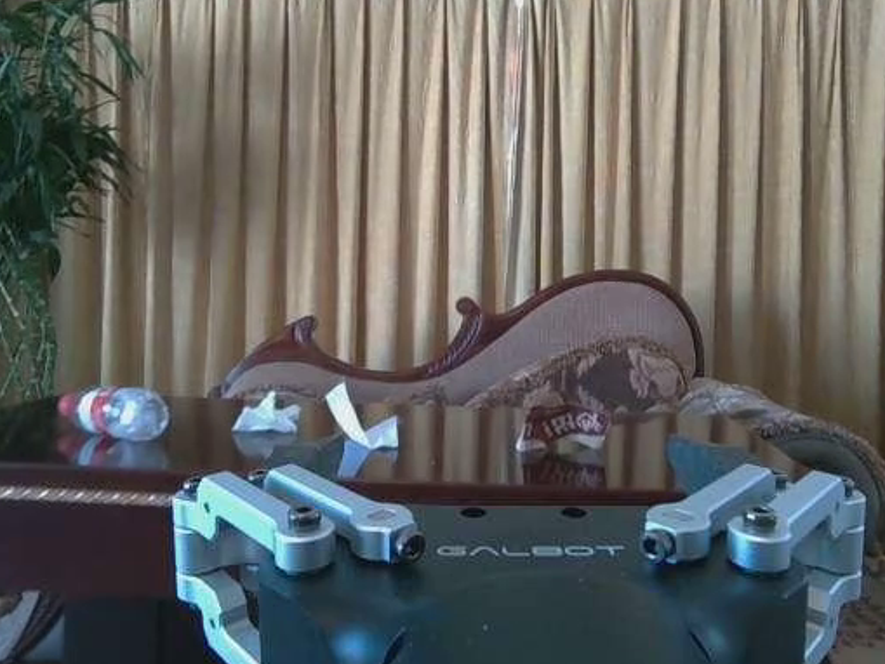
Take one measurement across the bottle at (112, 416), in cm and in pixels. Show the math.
Physical size ≈ 6.6 cm
Opposite edges: (111, 435), (114, 387)
Apparent size = √((114 - 111)² + (435 - 387)²) = 48 px
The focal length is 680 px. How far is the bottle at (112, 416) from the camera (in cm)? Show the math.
Distance from the camera = focal length · physical size / apparent size = 680 · 6.6 / 48 = 93.5 cm
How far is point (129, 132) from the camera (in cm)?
296.8
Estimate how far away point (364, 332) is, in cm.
294.0
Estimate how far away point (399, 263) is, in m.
2.923
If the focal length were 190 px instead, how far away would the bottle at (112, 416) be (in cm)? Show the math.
Distance from the camera = focal length · physical size / apparent size = 190 · 6.6 / 48 = 26.1 cm
